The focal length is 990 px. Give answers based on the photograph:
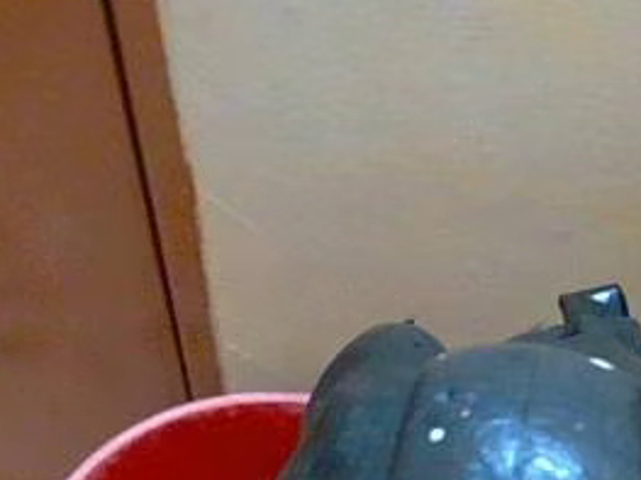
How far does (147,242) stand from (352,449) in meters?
0.71

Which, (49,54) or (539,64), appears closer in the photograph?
(539,64)

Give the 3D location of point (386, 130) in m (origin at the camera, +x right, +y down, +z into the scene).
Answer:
(0.044, -0.072, 0.646)

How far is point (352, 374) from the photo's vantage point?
74mm

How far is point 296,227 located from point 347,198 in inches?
1.96

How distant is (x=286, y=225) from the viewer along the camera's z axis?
0.72m

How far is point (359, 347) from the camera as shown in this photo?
0.08 m

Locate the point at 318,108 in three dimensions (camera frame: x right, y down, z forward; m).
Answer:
(0.000, -0.086, 0.650)

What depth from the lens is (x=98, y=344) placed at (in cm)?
83.9

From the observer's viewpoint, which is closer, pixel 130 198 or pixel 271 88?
pixel 271 88

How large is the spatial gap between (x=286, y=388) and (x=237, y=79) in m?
0.28

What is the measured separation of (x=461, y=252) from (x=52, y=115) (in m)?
0.30

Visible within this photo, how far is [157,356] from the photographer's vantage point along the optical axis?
834mm

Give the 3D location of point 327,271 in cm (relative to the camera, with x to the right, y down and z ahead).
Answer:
(0.6, 2.3, 73.4)

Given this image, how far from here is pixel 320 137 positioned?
2.180ft

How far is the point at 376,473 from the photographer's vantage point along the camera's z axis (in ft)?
0.21

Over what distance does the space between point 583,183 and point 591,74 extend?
78mm

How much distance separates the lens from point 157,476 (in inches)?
29.47

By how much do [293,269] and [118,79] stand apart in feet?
0.60

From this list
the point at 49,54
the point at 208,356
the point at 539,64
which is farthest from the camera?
the point at 208,356

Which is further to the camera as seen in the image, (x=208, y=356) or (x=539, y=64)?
(x=208, y=356)

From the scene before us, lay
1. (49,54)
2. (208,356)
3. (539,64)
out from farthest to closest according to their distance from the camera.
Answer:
(208,356), (49,54), (539,64)

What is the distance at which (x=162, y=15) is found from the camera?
2.102ft
